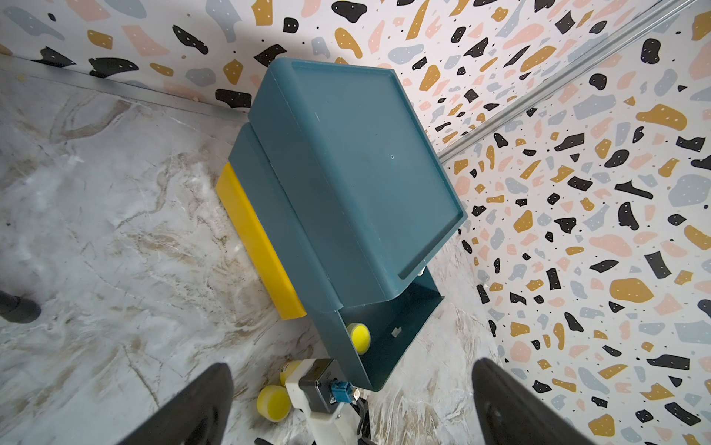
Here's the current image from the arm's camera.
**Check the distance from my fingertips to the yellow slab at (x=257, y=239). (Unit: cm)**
24.7 cm.

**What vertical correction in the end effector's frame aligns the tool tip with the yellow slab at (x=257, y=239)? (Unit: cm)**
5.8 cm down.

